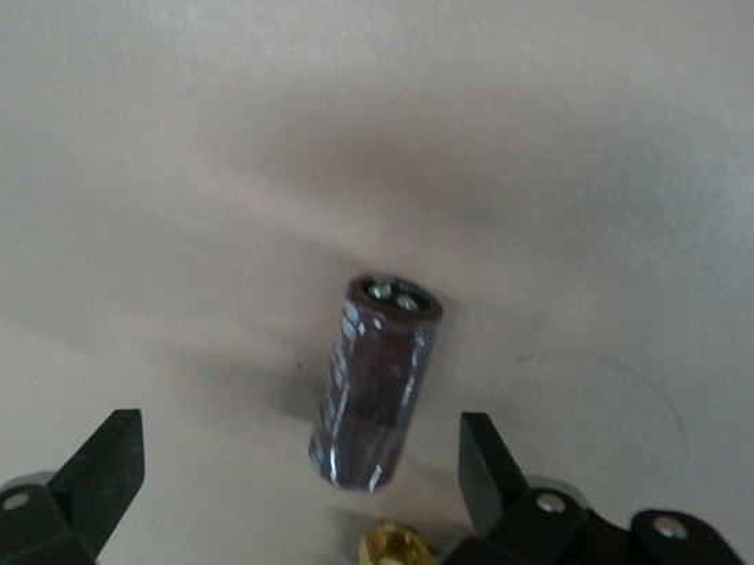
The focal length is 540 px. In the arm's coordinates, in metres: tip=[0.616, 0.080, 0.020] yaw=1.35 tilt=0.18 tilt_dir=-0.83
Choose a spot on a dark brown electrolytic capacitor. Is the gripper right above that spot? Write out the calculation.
Dark brown electrolytic capacitor: pixel (390, 315)
Spot straight below the gripper: (314, 393)
Gap right in the picture ≈ 0.026 m
Gap up in the picture ≈ 0.042 m
Picture right, in the arm's axes = (cos(yaw), sin(yaw)) = (cos(1.35), sin(1.35)) = (0.219, 0.976)
Picture up, in the arm's axes = (-sin(yaw), cos(yaw)) = (-0.976, 0.219)
Move = gap right × picture right + gap up × picture up = 0.026 × (0.219, 0.976) + 0.042 × (-0.976, 0.219) = (-0.035, 0.035) m
Goal = tip + move = (0.616, 0.080) + (-0.035, 0.035) = (0.581, 0.115) m
Distance to move = √((-0.035)² + 0.035²) = 0.049 m
Lined up (within 0.02 m)? 0.049 ≥ 0.02, so no
